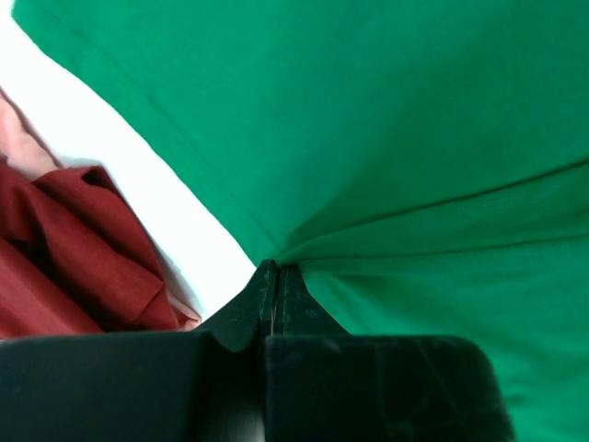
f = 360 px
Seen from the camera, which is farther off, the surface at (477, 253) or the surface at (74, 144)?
surface at (74, 144)
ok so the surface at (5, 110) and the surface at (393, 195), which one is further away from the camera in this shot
surface at (5, 110)
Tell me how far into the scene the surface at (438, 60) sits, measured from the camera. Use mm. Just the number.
102
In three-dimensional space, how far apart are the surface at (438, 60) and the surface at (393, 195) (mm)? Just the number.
48
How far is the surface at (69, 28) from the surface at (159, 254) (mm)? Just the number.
127
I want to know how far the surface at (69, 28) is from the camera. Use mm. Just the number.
155
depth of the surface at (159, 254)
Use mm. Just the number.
227
